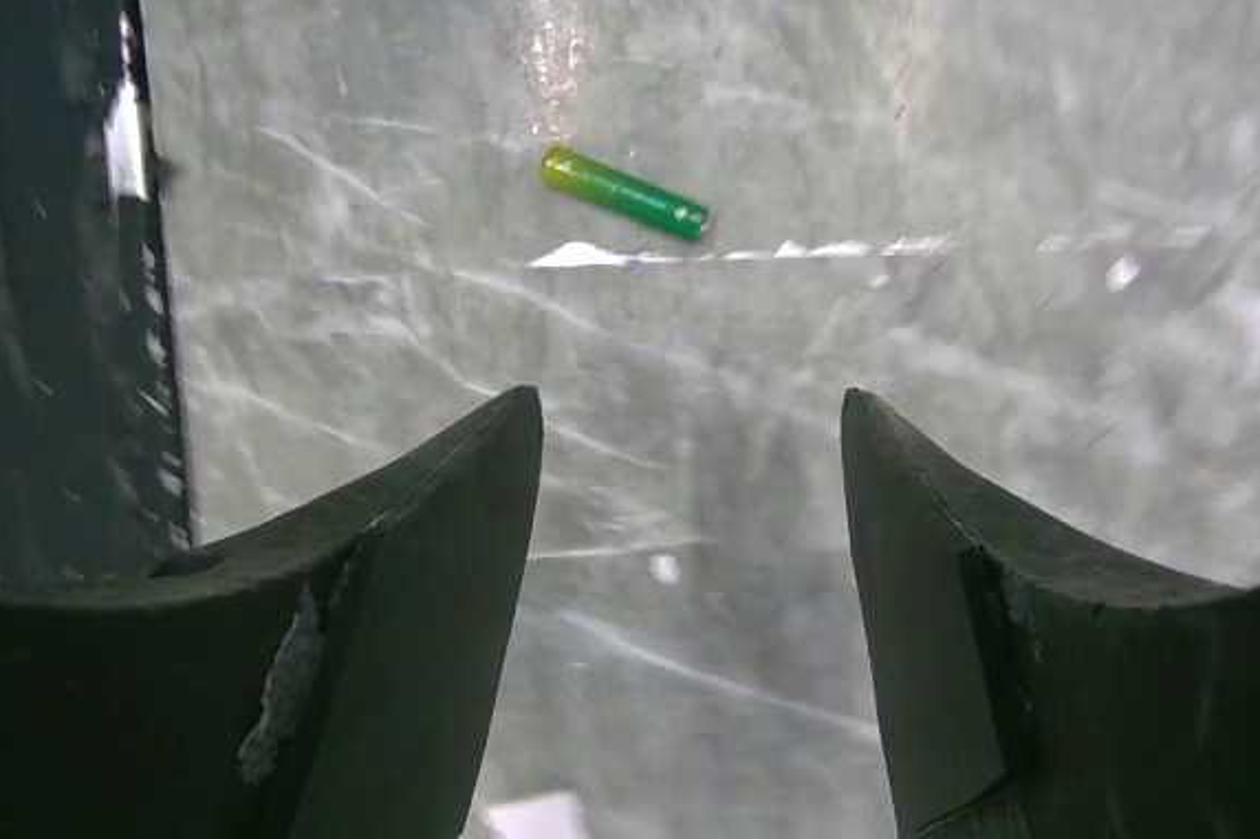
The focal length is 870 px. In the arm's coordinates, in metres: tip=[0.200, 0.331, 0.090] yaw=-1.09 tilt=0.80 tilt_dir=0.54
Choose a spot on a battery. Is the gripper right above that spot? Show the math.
Battery: pixel (622, 194)
Where the gripper would land: (720, 352)
Error right in the picture ≈ -0.025 m
Error up in the picture ≈ 0.041 m
Picture right, in the arm's axes = (cos(yaw), sin(yaw)) = (cos(-1.09), sin(-1.09)) = (0.462, -0.887)
Picture up, in the arm's axes = (-sin(yaw), cos(yaw)) = (0.887, 0.462)
Move = error right × picture right + error up × picture up = -0.025 × (0.462, -0.887) + 0.041 × (0.887, 0.462) = (0.025, 0.041) m
Goal = tip + move = (0.200, 0.331) + (0.025, 0.041) = (0.225, 0.372) m
Length of the move = √(0.025² + 0.041²) = 0.048 m
Lined up (within 0.02 m)? 0.048 ≥ 0.02, so no
